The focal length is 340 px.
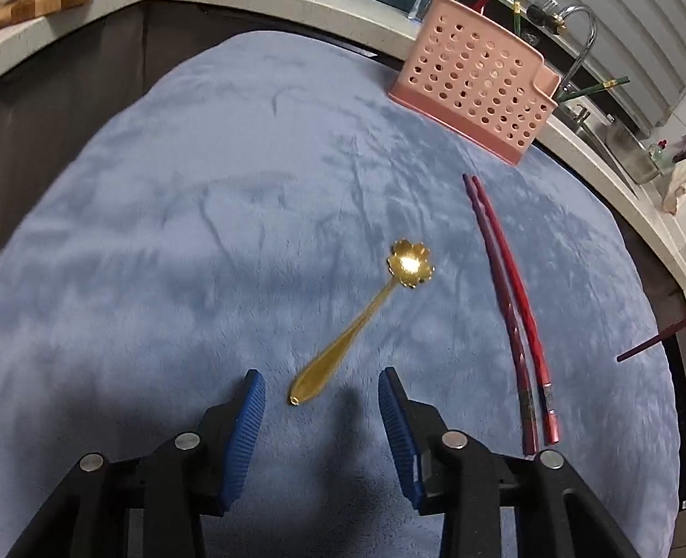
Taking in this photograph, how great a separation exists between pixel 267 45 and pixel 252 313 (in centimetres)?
36.4

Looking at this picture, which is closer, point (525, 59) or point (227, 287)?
point (227, 287)

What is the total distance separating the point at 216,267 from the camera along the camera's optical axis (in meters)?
0.151

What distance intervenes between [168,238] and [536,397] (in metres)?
0.235

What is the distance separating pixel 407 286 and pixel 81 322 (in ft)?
0.549

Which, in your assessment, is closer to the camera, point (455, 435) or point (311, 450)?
point (455, 435)

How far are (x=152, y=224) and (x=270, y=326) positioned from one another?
82 millimetres

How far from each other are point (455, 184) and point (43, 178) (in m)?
0.515

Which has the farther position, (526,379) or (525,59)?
(525,59)

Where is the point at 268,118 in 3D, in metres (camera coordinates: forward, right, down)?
(0.235, -0.056, -0.125)

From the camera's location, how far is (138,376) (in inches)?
4.35

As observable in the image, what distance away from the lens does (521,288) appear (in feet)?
0.744

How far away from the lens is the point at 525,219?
0.297 m

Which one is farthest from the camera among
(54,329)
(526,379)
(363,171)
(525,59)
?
(525,59)

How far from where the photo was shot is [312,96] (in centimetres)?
27.9

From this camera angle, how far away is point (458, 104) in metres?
0.339

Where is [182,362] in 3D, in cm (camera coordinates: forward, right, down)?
(12.1, -6.4, 3.4)

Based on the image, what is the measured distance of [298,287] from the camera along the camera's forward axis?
162 millimetres

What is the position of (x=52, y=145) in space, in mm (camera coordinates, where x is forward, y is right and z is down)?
(304, -394, -190)

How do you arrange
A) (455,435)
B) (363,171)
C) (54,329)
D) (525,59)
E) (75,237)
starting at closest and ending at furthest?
(455,435)
(54,329)
(75,237)
(363,171)
(525,59)

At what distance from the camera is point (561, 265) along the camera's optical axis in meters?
0.278

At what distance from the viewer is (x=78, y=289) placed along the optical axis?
118 mm

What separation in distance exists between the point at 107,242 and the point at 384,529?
18.4cm
